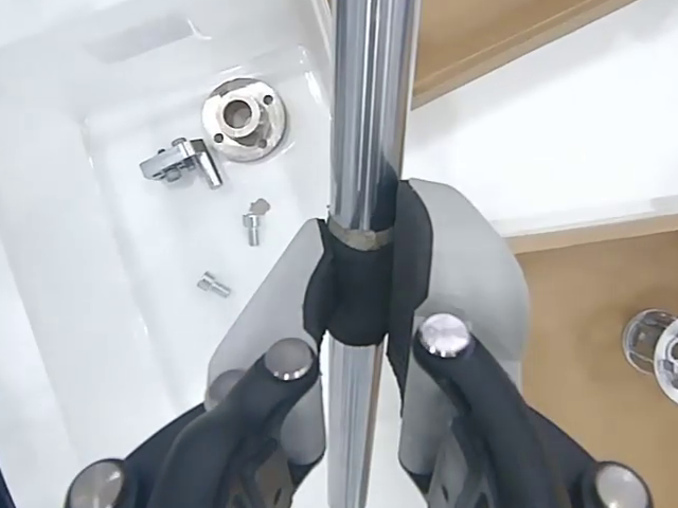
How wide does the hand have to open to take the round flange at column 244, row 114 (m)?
0.056 meters
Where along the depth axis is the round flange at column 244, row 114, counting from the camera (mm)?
348 millimeters
